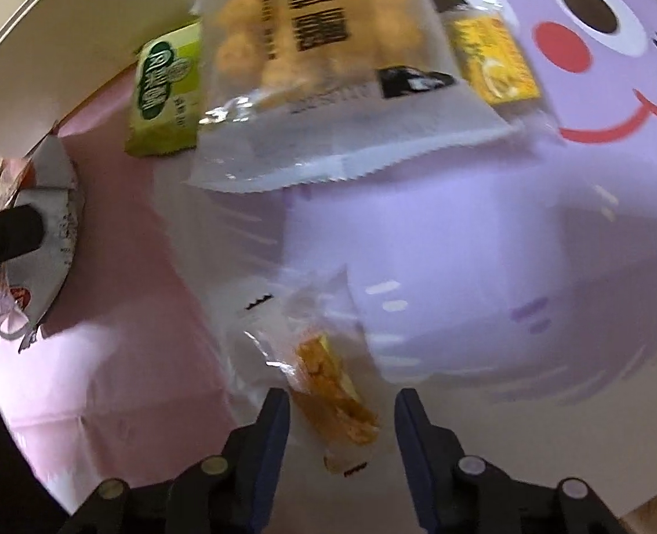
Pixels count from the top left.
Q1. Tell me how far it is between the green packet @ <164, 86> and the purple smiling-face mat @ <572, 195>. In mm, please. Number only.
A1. 194

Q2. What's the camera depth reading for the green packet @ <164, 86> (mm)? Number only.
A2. 143

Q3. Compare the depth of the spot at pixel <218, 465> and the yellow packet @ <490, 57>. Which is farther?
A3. yellow packet @ <490, 57>

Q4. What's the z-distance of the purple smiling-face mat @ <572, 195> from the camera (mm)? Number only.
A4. 128

